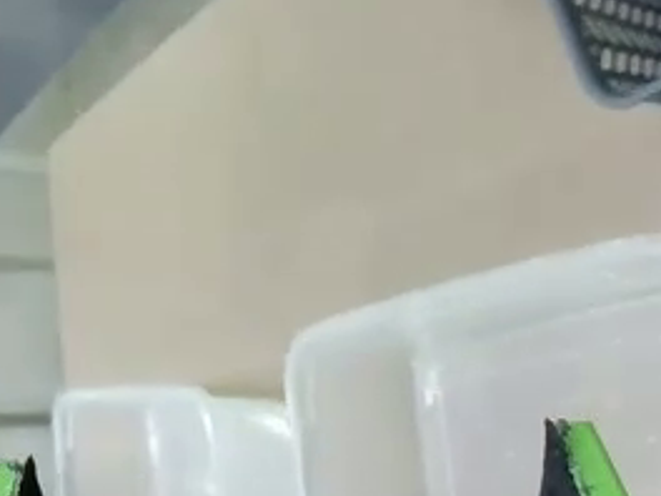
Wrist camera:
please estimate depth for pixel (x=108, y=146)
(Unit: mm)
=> 1071mm
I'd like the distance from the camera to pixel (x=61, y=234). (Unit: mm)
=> 1182mm
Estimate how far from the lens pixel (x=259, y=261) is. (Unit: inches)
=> 32.5in
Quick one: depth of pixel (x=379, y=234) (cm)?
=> 70.3cm
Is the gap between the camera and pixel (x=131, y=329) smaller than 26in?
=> no
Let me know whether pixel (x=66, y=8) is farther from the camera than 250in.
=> no
